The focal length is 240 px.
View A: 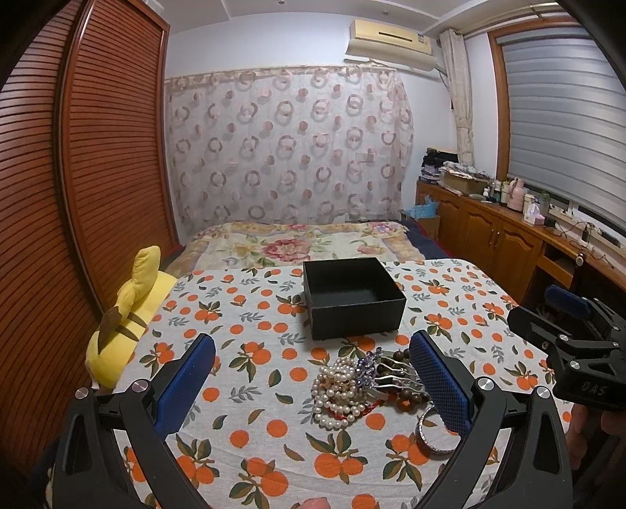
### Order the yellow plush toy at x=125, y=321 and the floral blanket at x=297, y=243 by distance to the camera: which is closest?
the yellow plush toy

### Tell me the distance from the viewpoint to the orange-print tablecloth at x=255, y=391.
24.1 cm

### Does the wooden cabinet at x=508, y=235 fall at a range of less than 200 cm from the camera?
yes

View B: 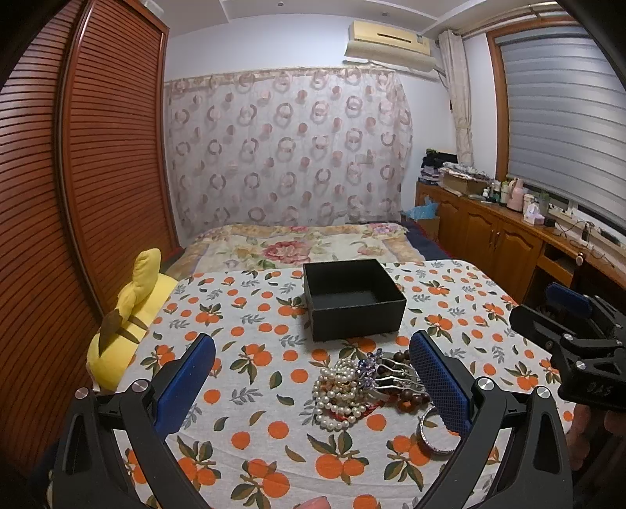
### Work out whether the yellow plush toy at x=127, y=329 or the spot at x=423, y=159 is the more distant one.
the spot at x=423, y=159

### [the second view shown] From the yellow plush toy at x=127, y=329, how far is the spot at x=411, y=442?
59.1 cm

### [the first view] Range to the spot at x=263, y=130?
185.4 cm

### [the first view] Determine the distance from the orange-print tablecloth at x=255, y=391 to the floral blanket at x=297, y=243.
113.4 cm

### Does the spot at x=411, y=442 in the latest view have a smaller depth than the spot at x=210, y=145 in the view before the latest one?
yes

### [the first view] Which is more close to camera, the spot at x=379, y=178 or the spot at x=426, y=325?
the spot at x=426, y=325

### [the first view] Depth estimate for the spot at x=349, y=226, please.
155.7 cm

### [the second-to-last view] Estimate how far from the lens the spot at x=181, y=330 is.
32.3 cm

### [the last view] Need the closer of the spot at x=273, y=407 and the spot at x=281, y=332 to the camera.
the spot at x=273, y=407

